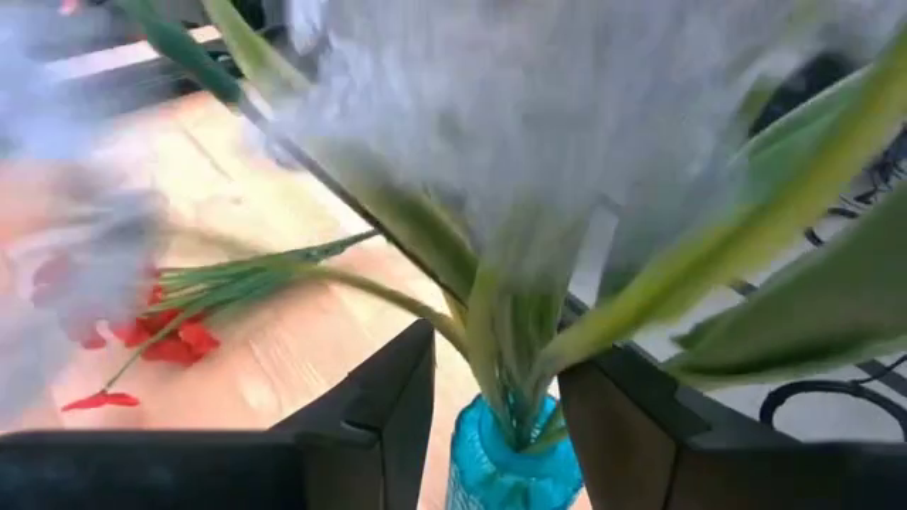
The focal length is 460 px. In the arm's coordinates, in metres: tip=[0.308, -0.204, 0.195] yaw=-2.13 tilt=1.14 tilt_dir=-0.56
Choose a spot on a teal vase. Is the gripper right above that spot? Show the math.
Teal vase: pixel (502, 479)
Going straight down, the gripper lands at: (482, 463)
Offset right in the image ≈ 0.006 m
Offset up in the image ≈ -0.006 m
Image right, in the arm's axes = (cos(yaw), sin(yaw)) = (cos(-2.13), sin(-2.13)) = (-0.531, -0.848)
Image up, in the arm's axes = (-sin(yaw), cos(yaw)) = (0.848, -0.531)
Move = offset right × image right + offset up × image up = 0.006 × (-0.531, -0.848) + (-0.006) × (0.848, -0.531) = (-0.008, -0.002) m
Target = tip + move = (0.308, -0.204) + (-0.008, -0.002) = (0.300, -0.206) m
Distance to move = √((-0.008)² + (-0.002)²) = 0.008 m
Lined up (within 0.02 m)? 0.008 < 0.02, so yes
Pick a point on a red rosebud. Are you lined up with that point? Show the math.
Red rosebud: pixel (102, 398)
Going straight down, the gripper lands at: (482, 463)
Offset right in the image ≈ -0.230 m
Offset up in the image ≈ 0.071 m
Image right, in the arm's axes = (cos(yaw), sin(yaw)) = (cos(-2.13), sin(-2.13)) = (-0.531, -0.848)
Image up, in the arm's axes = (-sin(yaw), cos(yaw)) = (0.848, -0.531)
Move = offset right × image right + offset up × image up = -0.230 × (-0.531, -0.848) + 0.071 × (0.848, -0.531) = (0.182, 0.157) m
Target = tip + move = (0.308, -0.204) + (0.182, 0.157) = (0.490, -0.047) m
Distance to move = √(0.182² + 0.157²) = 0.240 m
Lined up (within 0.02 m)? 0.240 ≥ 0.02, so no
